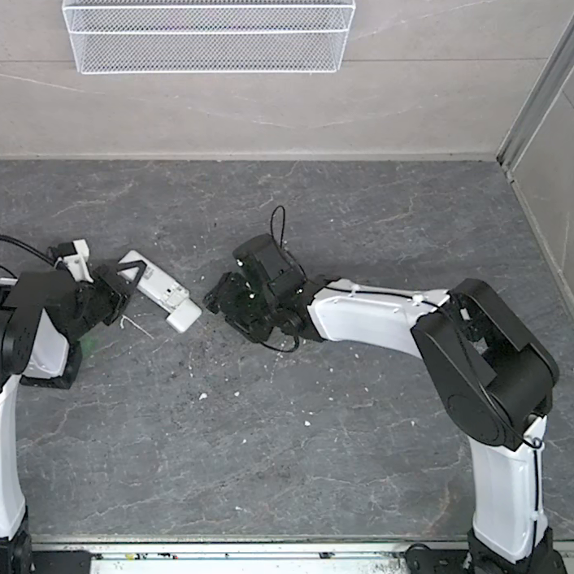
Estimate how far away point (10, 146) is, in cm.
124.3
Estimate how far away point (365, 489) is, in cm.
82.9
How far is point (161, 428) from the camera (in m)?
0.878
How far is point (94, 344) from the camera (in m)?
0.972
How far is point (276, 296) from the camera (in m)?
0.778
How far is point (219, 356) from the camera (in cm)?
95.5
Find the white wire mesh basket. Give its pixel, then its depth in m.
(293, 23), 0.902 m
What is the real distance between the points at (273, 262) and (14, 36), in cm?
62.3
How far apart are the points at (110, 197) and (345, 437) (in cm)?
61.0
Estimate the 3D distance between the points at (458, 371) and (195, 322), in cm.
52.5
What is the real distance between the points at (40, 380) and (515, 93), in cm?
100.8
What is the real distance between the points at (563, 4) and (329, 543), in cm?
93.1
